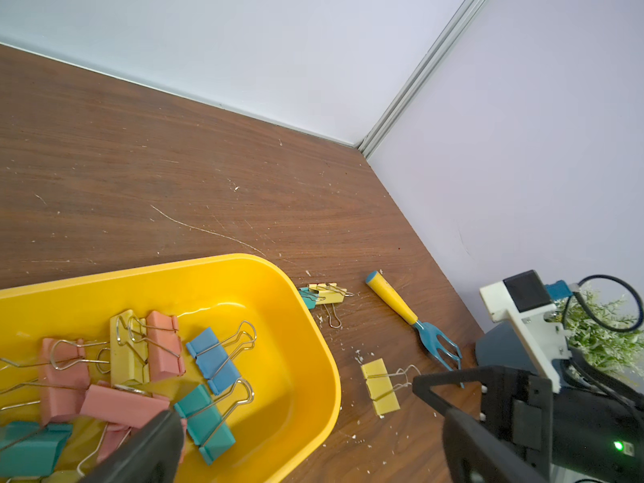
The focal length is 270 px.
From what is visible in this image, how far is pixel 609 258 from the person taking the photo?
0.479 m

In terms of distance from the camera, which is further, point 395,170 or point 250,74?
point 395,170

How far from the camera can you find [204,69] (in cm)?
46.4

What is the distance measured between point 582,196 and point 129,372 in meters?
0.690

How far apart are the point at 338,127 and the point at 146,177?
495 millimetres

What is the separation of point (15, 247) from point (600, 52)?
2.667 feet

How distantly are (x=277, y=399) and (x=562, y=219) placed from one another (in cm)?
57.6

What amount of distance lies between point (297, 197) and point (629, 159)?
1.750 ft

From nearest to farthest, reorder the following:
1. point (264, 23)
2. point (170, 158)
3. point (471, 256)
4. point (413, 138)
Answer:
point (170, 158)
point (264, 23)
point (471, 256)
point (413, 138)

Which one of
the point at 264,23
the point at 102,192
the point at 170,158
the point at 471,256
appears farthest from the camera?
the point at 471,256

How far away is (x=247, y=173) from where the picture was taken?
1.437ft

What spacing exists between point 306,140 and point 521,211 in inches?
18.02

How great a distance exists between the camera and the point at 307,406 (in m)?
0.241

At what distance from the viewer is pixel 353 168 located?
2.212ft

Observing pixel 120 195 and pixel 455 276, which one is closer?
pixel 120 195

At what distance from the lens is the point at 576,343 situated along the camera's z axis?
0.406 m

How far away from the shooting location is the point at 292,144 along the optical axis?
0.572m

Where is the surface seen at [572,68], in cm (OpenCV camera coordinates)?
(42.9, -27.7, 51.0)

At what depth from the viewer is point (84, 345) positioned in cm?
18.2

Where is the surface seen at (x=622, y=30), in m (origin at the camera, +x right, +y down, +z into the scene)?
(0.466, -0.308, 0.471)

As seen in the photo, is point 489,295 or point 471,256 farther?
point 471,256

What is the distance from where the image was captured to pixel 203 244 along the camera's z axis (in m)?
0.313

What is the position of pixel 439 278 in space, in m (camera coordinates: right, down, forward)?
(0.250, 0.077, 0.593)
